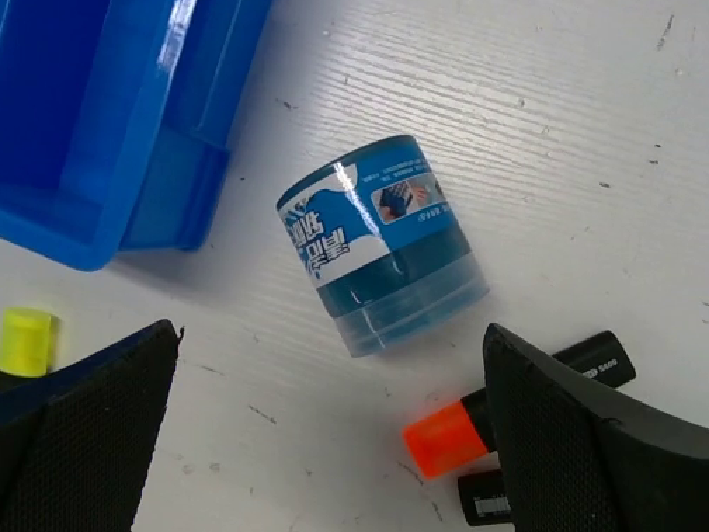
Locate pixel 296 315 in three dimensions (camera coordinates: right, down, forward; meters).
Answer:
(-0.028, 0.024, 0.272)

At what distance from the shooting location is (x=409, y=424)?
265 mm

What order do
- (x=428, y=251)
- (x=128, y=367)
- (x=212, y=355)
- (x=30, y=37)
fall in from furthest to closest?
(x=212, y=355) > (x=30, y=37) > (x=428, y=251) > (x=128, y=367)

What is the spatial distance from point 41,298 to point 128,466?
0.719 ft

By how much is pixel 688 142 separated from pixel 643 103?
0.025 meters

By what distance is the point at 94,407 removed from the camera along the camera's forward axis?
10.1 cm

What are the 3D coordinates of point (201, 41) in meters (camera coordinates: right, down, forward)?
(-0.055, -0.081, 0.197)

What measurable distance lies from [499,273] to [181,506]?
206mm

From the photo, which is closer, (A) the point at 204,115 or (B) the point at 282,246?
(A) the point at 204,115

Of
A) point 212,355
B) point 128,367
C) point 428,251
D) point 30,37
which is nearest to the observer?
point 128,367

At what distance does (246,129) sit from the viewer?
0.885 ft

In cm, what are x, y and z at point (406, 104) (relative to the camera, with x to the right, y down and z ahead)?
(2.4, -7.5, 25.6)

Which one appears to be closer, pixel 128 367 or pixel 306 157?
pixel 128 367

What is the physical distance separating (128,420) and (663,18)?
0.256m

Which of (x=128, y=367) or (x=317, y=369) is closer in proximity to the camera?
(x=128, y=367)

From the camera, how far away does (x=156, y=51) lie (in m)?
0.188

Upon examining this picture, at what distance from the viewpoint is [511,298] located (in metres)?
0.253

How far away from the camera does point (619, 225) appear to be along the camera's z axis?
0.796ft

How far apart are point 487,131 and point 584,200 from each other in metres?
0.053

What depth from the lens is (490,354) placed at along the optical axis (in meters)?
0.143

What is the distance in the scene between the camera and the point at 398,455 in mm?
267

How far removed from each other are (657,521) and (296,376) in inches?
8.68

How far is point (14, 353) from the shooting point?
284 millimetres
